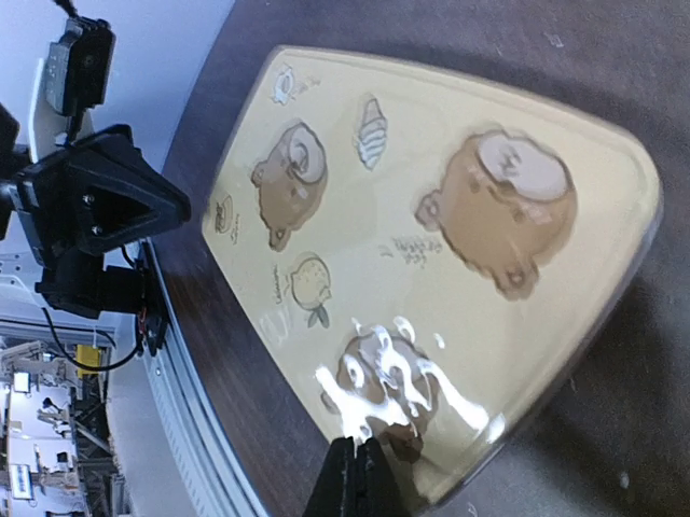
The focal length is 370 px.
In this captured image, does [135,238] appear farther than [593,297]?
Yes

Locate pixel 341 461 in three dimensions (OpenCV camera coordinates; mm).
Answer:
(-2, 49, 77)

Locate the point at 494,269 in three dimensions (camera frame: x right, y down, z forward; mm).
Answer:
(33, 3, 79)

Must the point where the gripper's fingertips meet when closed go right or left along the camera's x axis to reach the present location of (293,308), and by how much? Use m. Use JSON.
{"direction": "left", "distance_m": 0.021}

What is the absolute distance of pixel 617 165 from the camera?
0.06 meters

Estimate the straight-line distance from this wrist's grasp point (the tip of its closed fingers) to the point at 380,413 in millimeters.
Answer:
13

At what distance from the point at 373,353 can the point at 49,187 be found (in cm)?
19.8

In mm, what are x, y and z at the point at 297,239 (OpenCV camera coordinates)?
(-19, -6, 132)

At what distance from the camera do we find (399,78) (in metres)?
0.11

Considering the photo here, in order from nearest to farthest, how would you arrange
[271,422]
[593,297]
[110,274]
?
[593,297] < [271,422] < [110,274]

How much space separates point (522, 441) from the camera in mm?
110

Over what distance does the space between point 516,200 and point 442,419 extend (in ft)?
0.18

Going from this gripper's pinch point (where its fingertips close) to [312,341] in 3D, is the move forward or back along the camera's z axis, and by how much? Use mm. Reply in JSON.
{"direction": "forward", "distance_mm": 25}

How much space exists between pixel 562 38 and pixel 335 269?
0.13 m

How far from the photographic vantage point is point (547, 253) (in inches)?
2.78

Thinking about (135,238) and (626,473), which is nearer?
(626,473)

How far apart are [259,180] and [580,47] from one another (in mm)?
150

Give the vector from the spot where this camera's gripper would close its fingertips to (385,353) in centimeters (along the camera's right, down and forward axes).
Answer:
(0.8, -2.8, 0.5)

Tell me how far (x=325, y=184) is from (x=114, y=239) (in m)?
0.14

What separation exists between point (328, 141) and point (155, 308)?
35.6cm

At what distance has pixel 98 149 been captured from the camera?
17.4cm

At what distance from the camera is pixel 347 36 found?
21.5cm

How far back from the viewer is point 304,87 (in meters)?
0.14

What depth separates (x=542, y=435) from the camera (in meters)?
0.10

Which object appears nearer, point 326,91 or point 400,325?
point 400,325

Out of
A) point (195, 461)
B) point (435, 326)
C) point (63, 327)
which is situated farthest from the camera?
point (63, 327)

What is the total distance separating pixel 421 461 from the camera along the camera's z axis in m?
0.08
